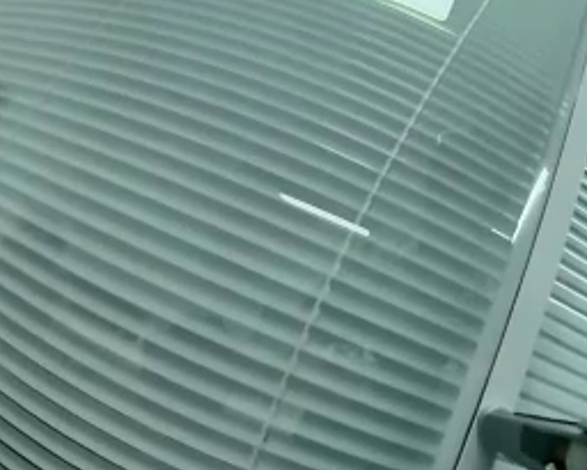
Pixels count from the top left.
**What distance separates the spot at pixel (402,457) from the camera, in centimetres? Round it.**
Around 24 centimetres.

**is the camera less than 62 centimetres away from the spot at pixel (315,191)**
yes

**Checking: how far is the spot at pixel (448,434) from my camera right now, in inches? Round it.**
9 inches from the camera.

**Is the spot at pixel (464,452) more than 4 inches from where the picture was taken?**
yes

